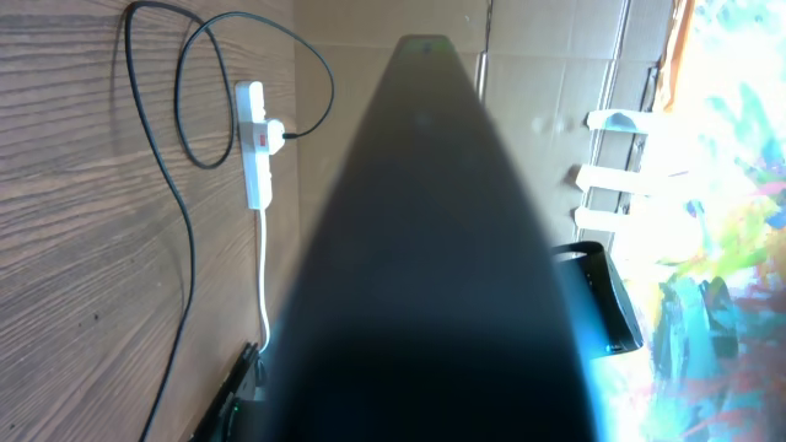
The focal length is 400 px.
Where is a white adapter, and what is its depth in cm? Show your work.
Location: (260, 130)
Endpoints: (256, 81), (270, 202)
Size in the image = √((270 - 256)² + (202 - 81)²) = 122 px
Real size ≈ 20.5 cm
Distance from the camera = focal length · real size / size in the image = 400 · 20.5 / 122 = 67.2 cm
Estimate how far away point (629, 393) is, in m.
1.251
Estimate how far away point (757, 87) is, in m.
0.949
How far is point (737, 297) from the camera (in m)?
1.135
